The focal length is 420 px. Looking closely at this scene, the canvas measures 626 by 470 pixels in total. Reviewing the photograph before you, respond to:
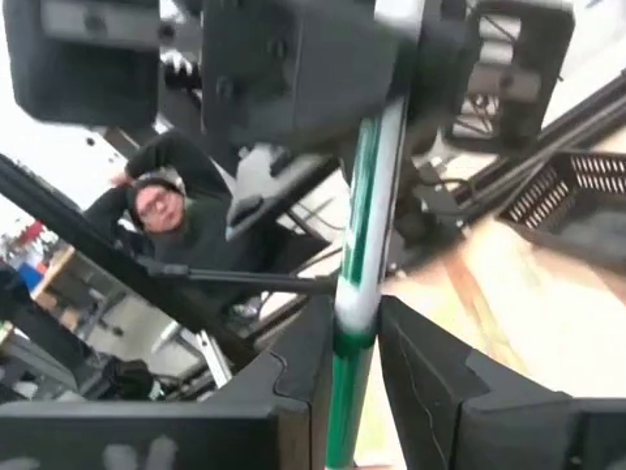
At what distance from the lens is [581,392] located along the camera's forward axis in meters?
0.344

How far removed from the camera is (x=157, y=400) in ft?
2.614

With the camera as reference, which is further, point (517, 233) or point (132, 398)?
point (132, 398)

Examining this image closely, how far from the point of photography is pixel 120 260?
0.592m

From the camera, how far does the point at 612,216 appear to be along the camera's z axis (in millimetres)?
436

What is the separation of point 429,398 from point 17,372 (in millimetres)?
3928

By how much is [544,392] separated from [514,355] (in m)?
0.391

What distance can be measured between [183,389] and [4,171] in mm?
472

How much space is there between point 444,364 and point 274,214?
95.5 centimetres

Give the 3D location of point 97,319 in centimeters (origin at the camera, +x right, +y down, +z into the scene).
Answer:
(-216.0, 84.1, 420.3)

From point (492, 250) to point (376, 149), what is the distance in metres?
0.477

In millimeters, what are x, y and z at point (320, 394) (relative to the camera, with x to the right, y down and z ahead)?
(1, 27, 72)

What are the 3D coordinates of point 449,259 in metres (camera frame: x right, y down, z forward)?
(0.180, 0.032, 0.558)

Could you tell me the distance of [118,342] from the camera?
418.0cm

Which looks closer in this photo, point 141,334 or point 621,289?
point 621,289

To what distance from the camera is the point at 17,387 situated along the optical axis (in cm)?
315.5

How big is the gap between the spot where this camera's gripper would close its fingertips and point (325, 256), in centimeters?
66.3

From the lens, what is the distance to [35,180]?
1.795 ft

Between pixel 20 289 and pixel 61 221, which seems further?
pixel 20 289

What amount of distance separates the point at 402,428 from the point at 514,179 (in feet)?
1.795

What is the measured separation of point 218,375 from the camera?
2.131 feet

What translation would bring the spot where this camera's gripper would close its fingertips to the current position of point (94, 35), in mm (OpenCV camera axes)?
(-76, -79, 18)

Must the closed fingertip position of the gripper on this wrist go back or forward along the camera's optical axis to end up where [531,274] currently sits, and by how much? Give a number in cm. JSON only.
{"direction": "forward", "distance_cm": 34.5}

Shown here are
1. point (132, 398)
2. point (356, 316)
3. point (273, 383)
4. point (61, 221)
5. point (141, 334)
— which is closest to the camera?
point (273, 383)

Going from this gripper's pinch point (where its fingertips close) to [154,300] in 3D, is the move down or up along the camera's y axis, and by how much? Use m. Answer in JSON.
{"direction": "down", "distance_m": 0.079}

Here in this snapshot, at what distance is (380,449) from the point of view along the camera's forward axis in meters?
0.436

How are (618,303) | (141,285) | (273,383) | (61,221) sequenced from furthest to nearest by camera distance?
1. (141,285)
2. (61,221)
3. (618,303)
4. (273,383)
